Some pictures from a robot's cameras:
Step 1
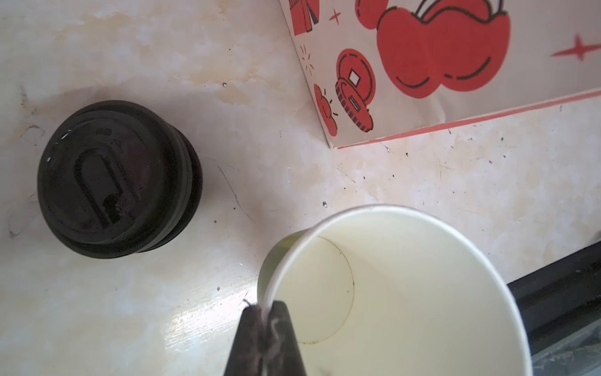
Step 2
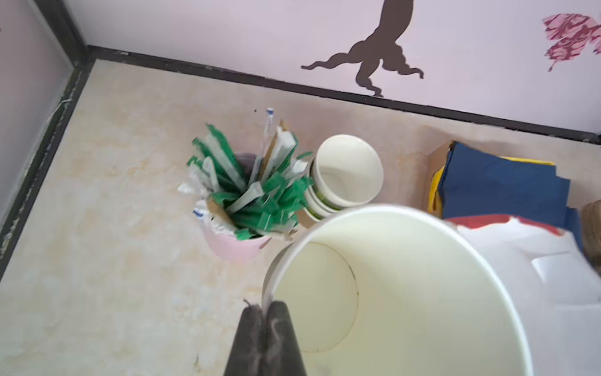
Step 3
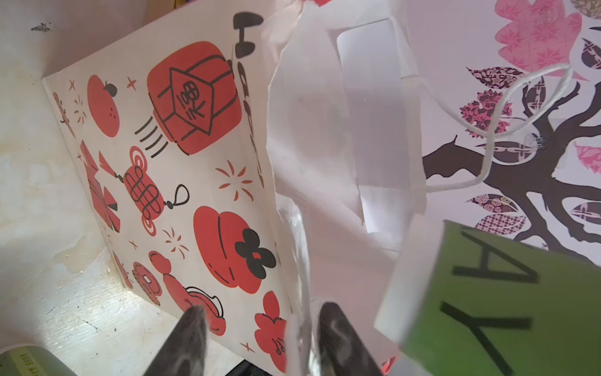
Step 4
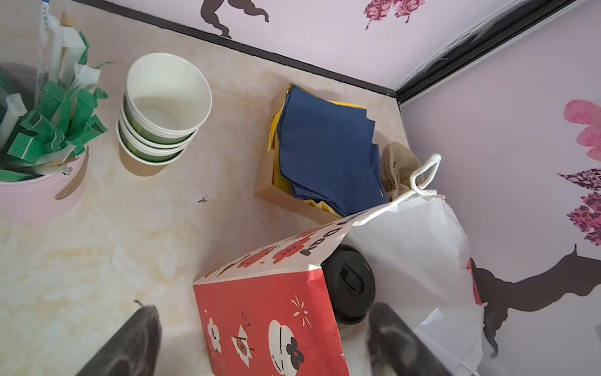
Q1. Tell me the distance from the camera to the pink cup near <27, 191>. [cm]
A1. ~22 centimeters

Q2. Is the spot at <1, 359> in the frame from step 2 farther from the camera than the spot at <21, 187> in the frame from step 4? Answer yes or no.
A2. yes

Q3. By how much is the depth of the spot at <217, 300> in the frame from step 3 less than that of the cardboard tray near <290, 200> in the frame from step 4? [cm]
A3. 30 centimeters

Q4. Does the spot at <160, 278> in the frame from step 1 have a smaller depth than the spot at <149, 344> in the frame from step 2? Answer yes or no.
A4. yes

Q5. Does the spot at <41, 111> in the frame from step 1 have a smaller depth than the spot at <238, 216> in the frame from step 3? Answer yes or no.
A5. no

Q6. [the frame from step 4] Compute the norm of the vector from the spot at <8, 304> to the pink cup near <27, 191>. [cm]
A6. ~16 centimeters

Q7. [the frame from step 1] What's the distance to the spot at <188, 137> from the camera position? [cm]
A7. ~22 centimeters

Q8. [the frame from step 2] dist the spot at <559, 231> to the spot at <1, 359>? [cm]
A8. ~63 centimeters

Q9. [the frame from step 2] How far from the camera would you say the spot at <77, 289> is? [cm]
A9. ~40 centimeters

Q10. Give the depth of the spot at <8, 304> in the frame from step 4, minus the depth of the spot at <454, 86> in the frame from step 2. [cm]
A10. -37 centimeters

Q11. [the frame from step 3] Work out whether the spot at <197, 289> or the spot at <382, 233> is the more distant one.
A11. the spot at <382, 233>

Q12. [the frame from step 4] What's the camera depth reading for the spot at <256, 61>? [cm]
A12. ~59 centimeters

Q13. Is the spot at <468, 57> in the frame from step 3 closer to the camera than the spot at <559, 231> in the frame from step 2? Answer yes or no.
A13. no

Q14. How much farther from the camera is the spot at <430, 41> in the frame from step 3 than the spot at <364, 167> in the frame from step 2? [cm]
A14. 23 centimeters

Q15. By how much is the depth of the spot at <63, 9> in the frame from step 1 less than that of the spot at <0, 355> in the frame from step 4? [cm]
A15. 9 centimeters

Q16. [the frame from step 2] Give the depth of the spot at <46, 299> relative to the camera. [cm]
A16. ~39 centimeters

